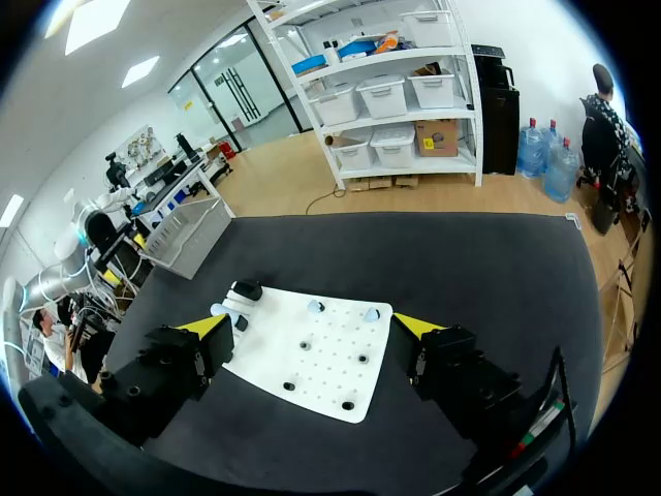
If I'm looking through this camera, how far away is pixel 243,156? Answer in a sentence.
That's 393.9 centimeters.
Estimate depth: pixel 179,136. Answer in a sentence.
It's roughly 277.0 centimeters from the lens.
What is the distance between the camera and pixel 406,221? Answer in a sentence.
It's roughly 35.7 centimeters from the lens.
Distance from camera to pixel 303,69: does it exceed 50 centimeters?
Yes.
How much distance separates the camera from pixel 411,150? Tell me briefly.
Looks like 131.9 centimeters.
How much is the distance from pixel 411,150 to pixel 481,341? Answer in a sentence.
I get 143.2 centimeters.
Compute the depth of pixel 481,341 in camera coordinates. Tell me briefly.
Roughly 18.4 centimeters from the viewpoint.
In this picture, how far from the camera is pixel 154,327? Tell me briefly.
Roughly 42.5 centimeters from the viewpoint.
